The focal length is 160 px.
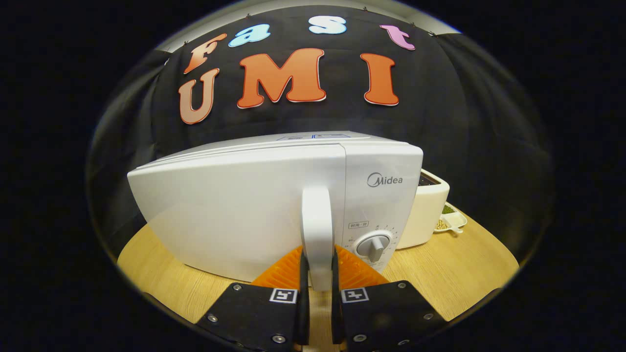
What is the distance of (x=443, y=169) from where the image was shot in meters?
0.63

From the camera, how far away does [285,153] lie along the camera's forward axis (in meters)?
0.11

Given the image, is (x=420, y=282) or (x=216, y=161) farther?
(x=420, y=282)

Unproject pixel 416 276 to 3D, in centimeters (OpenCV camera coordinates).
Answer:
(17.3, 18.9, 19.0)

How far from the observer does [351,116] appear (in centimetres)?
55.4

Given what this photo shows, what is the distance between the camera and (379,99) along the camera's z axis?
1.720 feet

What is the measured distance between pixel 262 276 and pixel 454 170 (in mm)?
948

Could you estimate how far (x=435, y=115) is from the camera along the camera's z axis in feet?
1.75

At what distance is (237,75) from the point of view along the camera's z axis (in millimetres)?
449

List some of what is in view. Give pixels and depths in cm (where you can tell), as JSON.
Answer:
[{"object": "vertical door handle", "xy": [317, 234]}, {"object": "microwave", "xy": [274, 205], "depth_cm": 12.7}, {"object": "cream-coloured box-like appliance", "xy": [428, 210], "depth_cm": 22.3}, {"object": "light wood table", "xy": [455, 278]}, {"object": "round knob", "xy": [374, 246]}, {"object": "small white dish", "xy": [452, 220], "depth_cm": 29.3}]

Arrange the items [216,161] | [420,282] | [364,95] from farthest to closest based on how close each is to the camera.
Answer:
[364,95] > [420,282] > [216,161]

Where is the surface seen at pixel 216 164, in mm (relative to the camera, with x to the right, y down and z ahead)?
(-83, -17, 111)

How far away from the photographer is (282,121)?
0.55 meters

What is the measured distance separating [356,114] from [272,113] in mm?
318

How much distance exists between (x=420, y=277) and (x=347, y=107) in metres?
0.63

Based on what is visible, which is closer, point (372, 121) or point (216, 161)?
point (216, 161)

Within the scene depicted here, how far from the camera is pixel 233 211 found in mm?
130

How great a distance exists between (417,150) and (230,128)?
662 mm
